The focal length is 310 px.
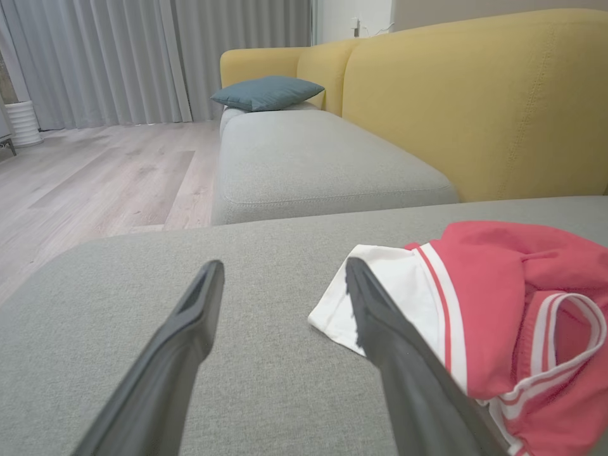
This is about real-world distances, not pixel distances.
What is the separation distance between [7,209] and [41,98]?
2534mm

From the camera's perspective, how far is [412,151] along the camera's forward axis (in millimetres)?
984

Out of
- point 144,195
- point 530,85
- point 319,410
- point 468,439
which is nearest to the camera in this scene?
point 468,439

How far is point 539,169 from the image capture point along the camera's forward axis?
66.2 centimetres

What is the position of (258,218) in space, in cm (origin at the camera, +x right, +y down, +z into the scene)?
(-9.4, -2.0, 63.6)

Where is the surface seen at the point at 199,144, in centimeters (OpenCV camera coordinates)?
(-87.6, -70.1, 255.8)

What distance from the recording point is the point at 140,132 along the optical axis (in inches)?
120.10

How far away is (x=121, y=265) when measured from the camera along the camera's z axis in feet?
1.215

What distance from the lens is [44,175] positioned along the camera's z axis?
185.4 cm

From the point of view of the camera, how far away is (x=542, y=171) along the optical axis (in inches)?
26.11

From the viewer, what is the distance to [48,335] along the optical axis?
27.0 centimetres

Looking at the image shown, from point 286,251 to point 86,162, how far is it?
2364 mm

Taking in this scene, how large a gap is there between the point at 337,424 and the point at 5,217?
5.993ft

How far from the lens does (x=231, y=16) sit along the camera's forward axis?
3.205 m

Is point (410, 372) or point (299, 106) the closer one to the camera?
point (410, 372)

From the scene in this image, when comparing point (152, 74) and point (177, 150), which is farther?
point (152, 74)

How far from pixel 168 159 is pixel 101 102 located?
188.0cm

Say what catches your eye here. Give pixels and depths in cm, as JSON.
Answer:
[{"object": "garment", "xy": [517, 316], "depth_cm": 21.3}]
